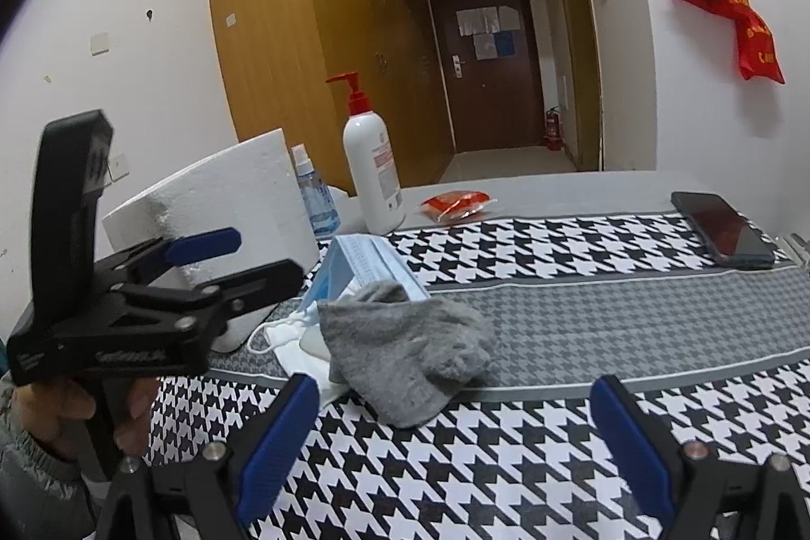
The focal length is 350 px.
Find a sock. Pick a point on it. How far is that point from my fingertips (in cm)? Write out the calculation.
Where the fingertips would meet: pixel (456, 374), depth ≈ 12.9 cm
Sock: pixel (407, 347), depth ≈ 19.5 cm
Forward = object depth − fingertip depth = 19.5 − 12.9 = 6.6 cm
Right of the fingertips ≈ -2.7 cm
Down from the fingertips ≈ 0.3 cm
Total distance = √(forward² + right² + down²) = √(6.6² + (-2.7)² + 0.3²) = 7.1 cm
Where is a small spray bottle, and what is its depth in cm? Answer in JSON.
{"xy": [314, 200], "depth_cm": 42.9}
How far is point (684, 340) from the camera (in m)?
0.20
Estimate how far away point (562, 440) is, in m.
0.16
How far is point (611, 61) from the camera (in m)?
1.36
